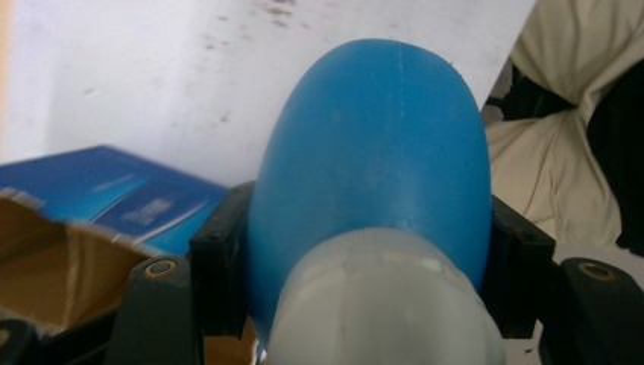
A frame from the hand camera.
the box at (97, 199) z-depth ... 29 centimeters
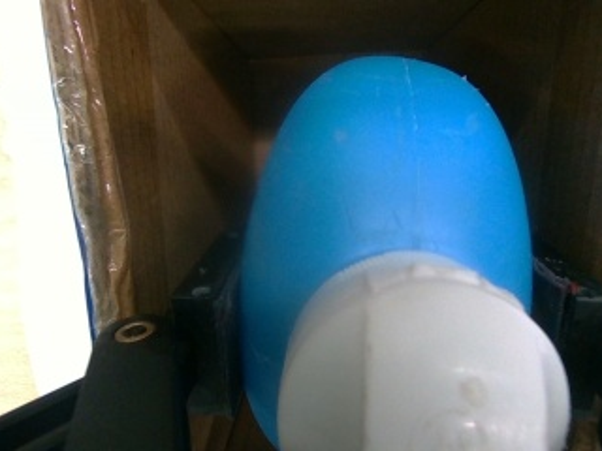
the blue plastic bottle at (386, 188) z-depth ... 7 centimeters
